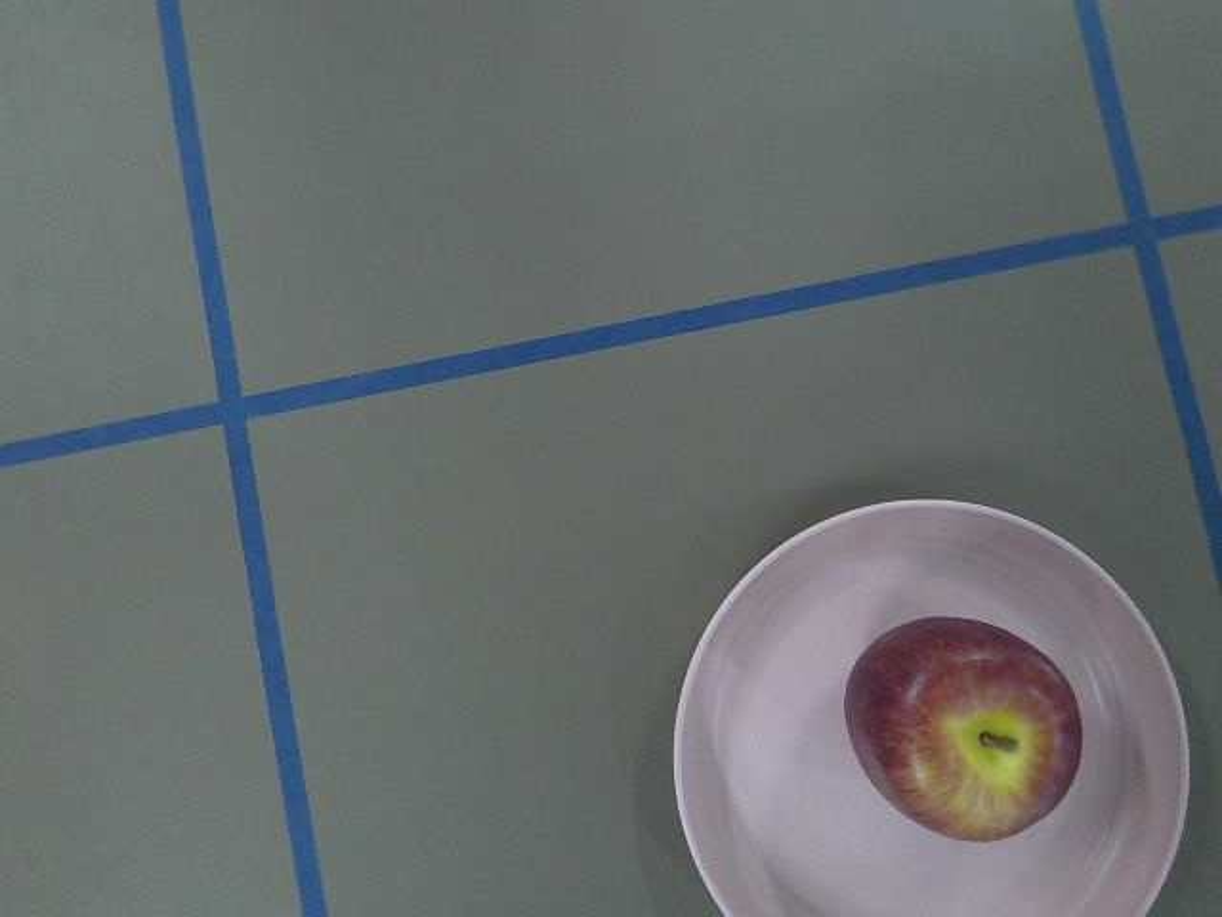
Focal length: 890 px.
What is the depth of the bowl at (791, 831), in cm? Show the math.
Real span ≈ 19.6 cm
Edge pixels: (678, 708), (1180, 708)
Span in pixels = 1180 - 678 = 502 px
Distance = focal length · real span / span in pixels = 890 · 19.6 / 502 = 34.7 cm
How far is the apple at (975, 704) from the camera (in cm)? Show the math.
Real span ≈ 7.2 cm
Edge pixels: (904, 813), (1020, 638)
Span in pixels = √((1020 - 904)² + (813 - 638)²) = 210 px
Distance = focal length · real span / span in pixels = 890 · 7.2 / 210 = 30.5 cm
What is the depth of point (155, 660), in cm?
37.8
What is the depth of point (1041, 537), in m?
0.350
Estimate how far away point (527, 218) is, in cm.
39.0
